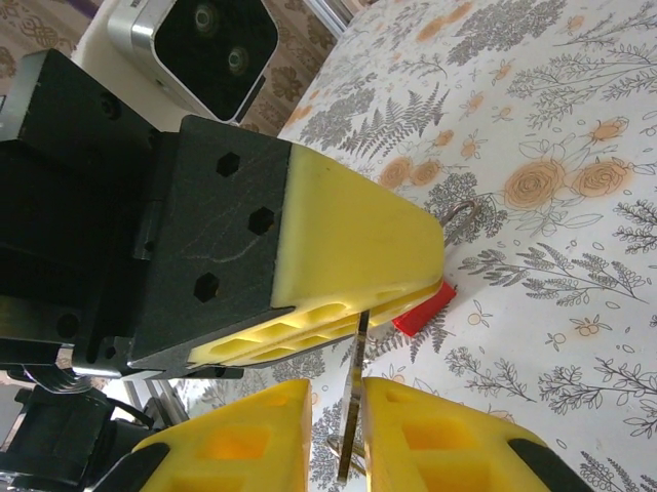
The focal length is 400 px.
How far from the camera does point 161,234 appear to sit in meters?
0.089

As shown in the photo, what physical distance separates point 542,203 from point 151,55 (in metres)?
0.244

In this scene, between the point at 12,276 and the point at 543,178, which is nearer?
the point at 12,276

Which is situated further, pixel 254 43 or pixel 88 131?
pixel 254 43

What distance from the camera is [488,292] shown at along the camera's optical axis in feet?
0.847

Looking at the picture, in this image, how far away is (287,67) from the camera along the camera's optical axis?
2.585 ft

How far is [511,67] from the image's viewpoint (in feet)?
1.174

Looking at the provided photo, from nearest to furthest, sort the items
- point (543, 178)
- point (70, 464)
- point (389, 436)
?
point (389, 436) < point (543, 178) < point (70, 464)

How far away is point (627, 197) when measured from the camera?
0.226 metres

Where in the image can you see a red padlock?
(423, 308)

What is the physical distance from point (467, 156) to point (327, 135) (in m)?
0.261

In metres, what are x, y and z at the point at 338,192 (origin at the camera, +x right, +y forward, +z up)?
(0.001, 0.082, 0.011)

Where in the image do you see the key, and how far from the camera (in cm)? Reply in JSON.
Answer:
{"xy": [355, 379], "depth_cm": 8.7}

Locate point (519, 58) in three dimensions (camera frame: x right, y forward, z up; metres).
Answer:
(0.168, 0.354, 0.167)

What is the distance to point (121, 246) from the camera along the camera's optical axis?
100 millimetres

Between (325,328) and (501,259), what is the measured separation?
20.2 cm

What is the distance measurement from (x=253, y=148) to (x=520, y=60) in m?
0.355

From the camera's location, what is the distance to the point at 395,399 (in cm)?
8.1

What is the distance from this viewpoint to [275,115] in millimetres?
784
